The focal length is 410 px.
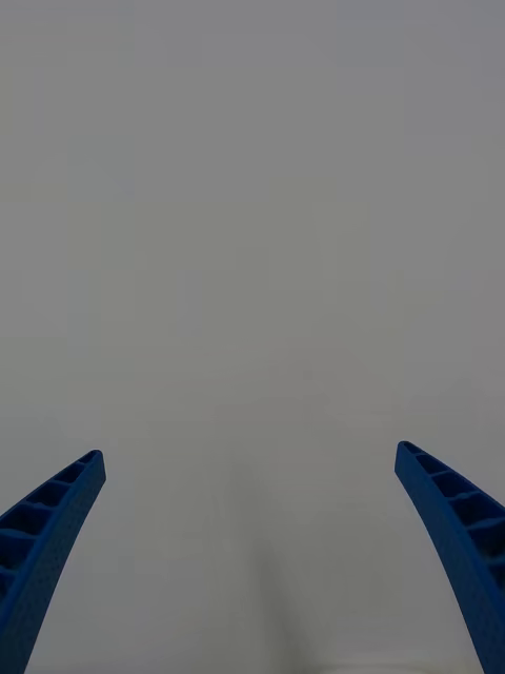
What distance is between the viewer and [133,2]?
0.985 ft

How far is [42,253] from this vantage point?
289 mm

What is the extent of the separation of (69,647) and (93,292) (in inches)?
9.26

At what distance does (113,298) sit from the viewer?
281 mm

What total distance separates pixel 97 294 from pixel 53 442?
0.105 meters

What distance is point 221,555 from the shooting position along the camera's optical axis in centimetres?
26.2

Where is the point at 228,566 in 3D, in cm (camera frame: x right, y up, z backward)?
(-1.4, -14.5, -26.1)

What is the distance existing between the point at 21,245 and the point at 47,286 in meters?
0.037

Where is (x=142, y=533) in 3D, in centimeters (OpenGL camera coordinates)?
(-7.1, -12.7, -26.7)

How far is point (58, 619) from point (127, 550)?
6.6 cm

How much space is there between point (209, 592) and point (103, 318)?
0.628ft

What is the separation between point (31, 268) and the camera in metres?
0.289

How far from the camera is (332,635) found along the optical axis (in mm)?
251

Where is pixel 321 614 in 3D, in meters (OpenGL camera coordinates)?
(0.043, -0.171, -0.252)

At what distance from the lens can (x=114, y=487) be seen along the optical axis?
270mm

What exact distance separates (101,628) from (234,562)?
96 mm

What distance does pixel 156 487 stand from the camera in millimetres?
268

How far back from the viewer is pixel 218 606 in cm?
25.9
